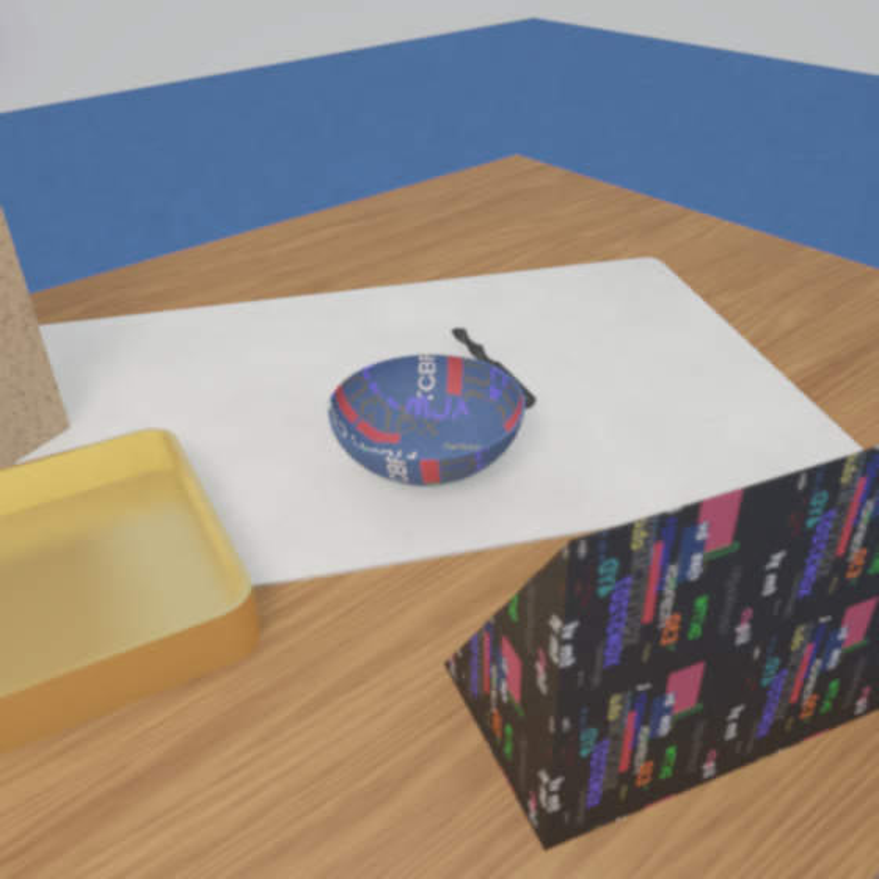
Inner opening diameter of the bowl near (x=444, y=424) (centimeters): 8.0 centimetres
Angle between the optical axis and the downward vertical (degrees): 55 deg
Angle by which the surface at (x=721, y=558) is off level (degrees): 90 deg
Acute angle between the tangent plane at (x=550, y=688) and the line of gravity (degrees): 0 deg
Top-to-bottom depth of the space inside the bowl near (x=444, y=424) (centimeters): 2.4 centimetres
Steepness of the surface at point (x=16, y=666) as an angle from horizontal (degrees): 0 deg
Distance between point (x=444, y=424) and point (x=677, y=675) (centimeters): 19.9 centimetres
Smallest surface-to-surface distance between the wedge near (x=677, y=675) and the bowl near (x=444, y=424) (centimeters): 7.1 centimetres
